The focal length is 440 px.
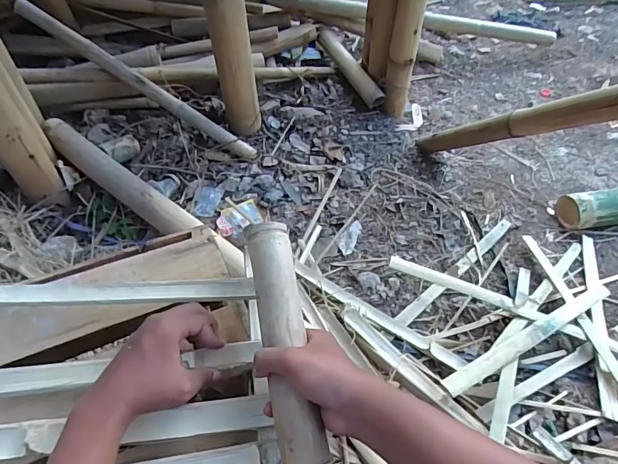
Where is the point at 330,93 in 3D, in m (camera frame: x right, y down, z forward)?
(0.071, -0.452, 1.433)

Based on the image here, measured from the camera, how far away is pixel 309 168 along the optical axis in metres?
1.235

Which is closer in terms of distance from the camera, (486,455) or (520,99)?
(486,455)

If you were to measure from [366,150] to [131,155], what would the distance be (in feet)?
2.158

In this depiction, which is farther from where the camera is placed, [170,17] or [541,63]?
[541,63]

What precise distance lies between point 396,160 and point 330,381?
3.177ft

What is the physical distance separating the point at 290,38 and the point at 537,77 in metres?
0.913

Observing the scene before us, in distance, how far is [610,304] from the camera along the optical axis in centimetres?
100.4

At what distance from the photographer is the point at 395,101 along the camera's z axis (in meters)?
1.338

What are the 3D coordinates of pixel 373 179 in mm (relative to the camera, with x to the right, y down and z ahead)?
(180, -144, 1215)

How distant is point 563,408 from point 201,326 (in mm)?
738

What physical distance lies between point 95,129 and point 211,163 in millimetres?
366

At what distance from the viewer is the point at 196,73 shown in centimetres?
129.5

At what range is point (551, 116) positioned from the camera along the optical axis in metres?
0.804

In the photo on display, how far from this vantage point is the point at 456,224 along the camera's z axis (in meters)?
1.116

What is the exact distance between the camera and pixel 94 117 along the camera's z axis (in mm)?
1261

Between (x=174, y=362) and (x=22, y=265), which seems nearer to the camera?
(x=174, y=362)

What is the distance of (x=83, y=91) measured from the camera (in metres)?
1.225

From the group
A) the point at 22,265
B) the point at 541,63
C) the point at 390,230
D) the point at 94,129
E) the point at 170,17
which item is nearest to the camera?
the point at 22,265

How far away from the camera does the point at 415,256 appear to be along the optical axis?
1.057 m

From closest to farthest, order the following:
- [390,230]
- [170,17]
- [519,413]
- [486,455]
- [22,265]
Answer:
[486,455], [519,413], [22,265], [390,230], [170,17]

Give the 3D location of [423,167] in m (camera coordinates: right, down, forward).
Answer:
(0.328, -0.185, 1.257)

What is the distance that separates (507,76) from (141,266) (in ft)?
5.093
